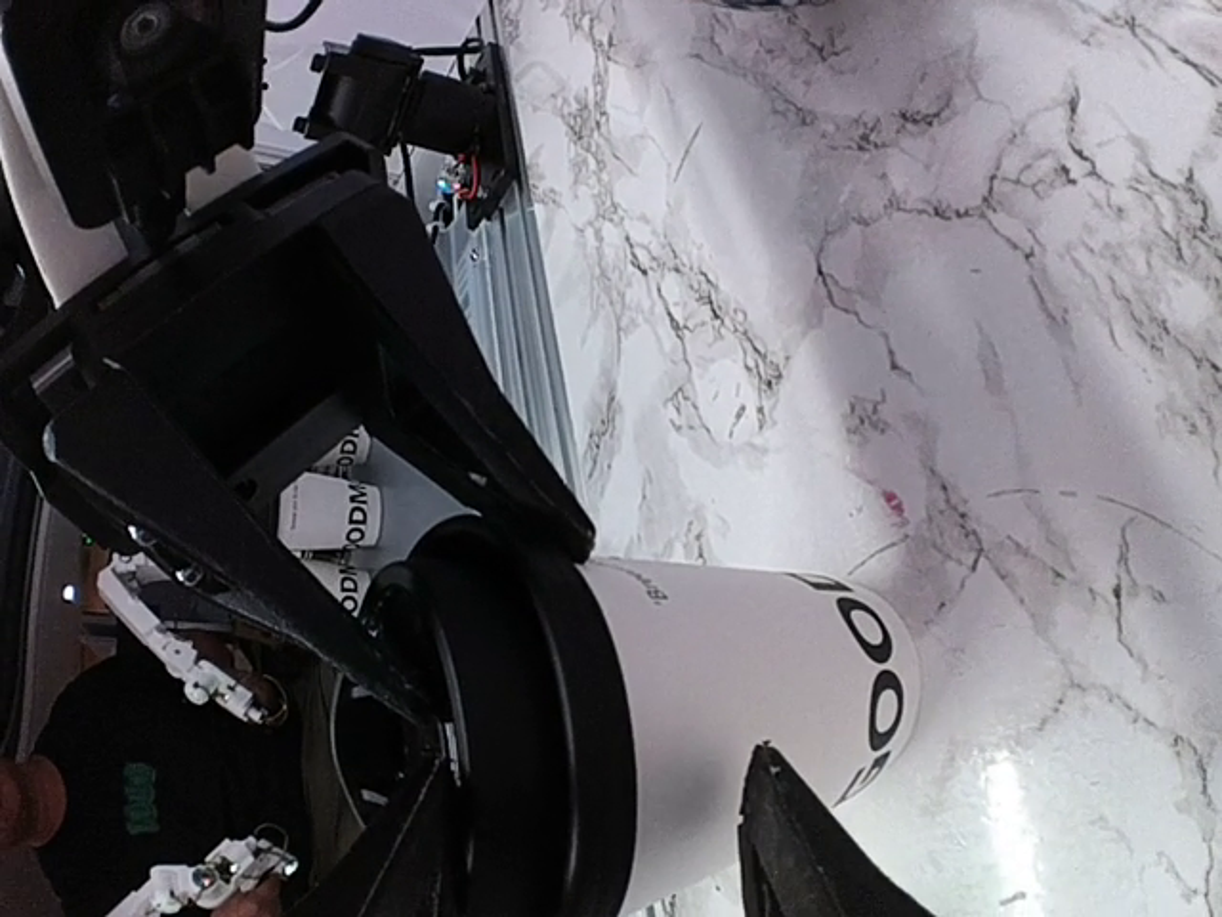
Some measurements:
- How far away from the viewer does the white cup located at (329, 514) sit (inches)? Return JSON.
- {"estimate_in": 23.1}
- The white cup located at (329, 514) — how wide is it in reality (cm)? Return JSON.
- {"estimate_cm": 6.8}
